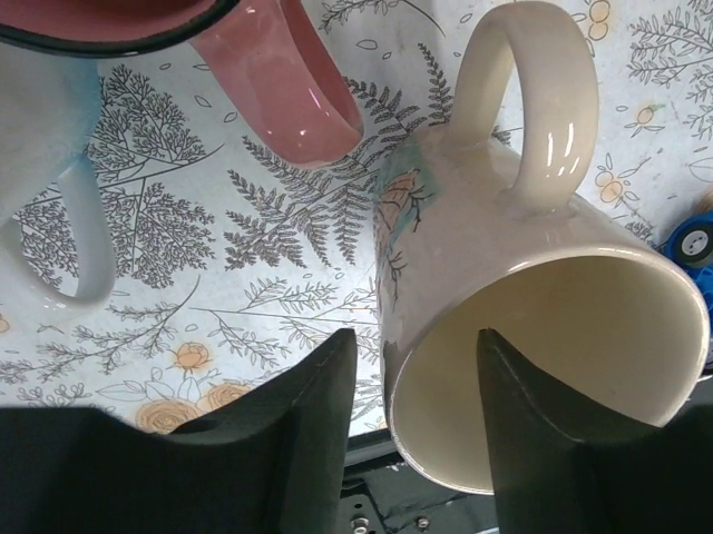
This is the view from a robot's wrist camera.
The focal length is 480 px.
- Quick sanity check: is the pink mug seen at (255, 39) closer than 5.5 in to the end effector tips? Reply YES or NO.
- YES
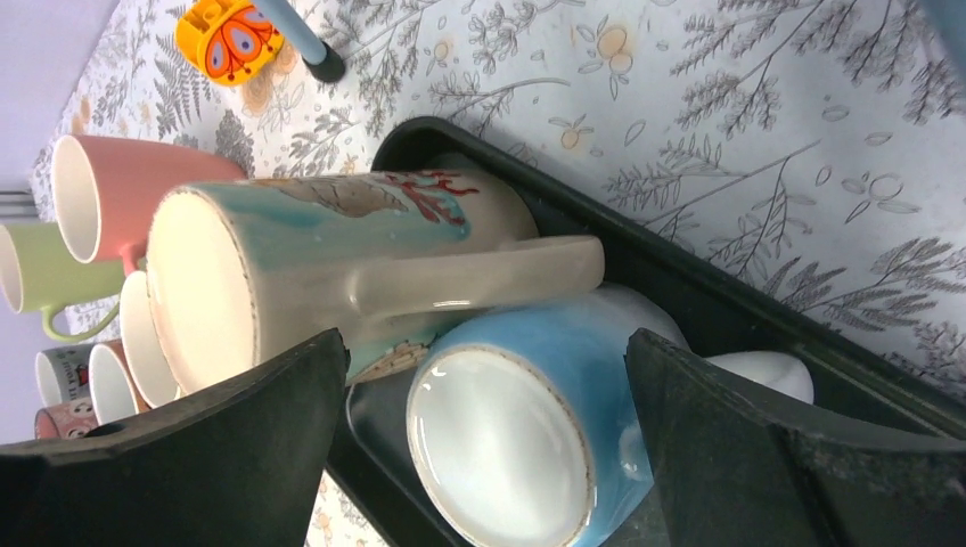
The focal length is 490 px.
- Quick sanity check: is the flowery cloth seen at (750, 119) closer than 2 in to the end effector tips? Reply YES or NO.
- NO
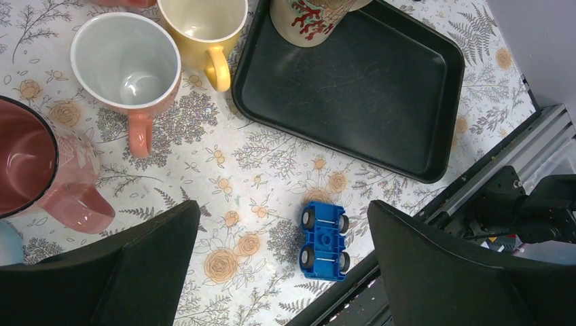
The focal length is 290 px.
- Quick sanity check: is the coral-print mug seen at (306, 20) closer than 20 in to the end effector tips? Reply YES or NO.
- YES
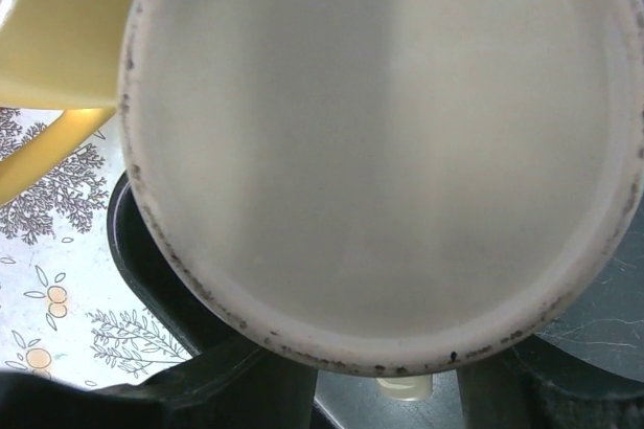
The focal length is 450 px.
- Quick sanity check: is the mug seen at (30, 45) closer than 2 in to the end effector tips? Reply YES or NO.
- NO
